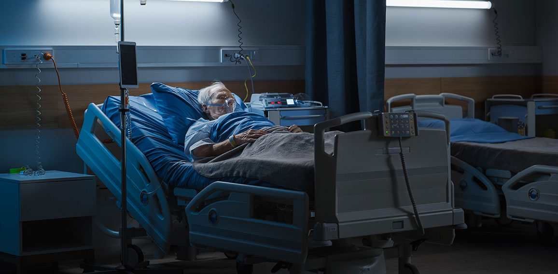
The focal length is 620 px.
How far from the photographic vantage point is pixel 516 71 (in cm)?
595

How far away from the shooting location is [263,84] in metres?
4.78

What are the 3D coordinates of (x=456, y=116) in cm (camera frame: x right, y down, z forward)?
(154, -18, 539)

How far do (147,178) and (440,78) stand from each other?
3198mm

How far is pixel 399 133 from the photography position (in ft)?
8.27

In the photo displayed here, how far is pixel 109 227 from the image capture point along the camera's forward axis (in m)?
4.23

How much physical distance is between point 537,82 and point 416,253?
2968 mm

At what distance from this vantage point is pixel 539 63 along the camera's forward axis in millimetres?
6016

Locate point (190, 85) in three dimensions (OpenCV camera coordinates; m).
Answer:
(-0.63, -0.37, 4.48)

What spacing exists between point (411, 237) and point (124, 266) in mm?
1428

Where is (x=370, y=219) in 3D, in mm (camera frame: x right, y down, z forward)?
(364, 329, 2482)

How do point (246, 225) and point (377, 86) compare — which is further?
point (377, 86)

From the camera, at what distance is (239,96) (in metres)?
4.69

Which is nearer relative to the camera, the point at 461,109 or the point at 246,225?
the point at 246,225

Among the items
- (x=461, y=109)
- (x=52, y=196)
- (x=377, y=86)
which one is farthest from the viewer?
(x=461, y=109)

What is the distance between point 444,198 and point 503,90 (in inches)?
138

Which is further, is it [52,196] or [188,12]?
[188,12]

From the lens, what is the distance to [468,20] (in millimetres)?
5738

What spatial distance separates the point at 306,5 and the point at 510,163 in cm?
197

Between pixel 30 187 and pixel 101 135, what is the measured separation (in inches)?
28.3

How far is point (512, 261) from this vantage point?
3.72 meters

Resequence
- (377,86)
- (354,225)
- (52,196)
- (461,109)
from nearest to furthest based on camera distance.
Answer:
(354,225) → (52,196) → (377,86) → (461,109)

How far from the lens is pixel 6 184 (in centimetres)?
348
